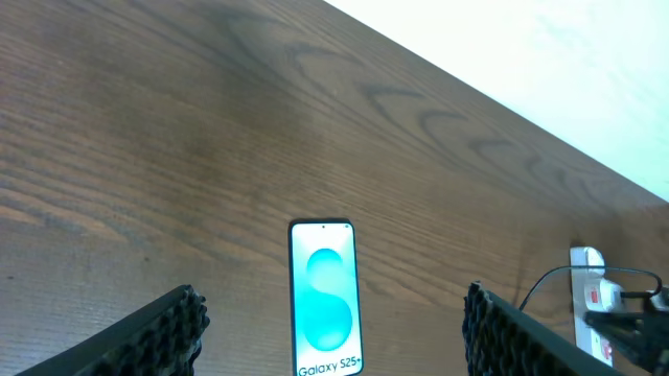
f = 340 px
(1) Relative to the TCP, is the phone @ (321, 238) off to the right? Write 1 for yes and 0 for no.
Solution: 0
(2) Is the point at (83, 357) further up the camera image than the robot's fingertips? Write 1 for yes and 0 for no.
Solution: 0
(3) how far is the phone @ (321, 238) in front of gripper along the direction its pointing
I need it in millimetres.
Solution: 227
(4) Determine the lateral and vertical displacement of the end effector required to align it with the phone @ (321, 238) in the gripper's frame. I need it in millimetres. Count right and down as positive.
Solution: (-17, 133)
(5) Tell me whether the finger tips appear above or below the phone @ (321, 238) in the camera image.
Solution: below
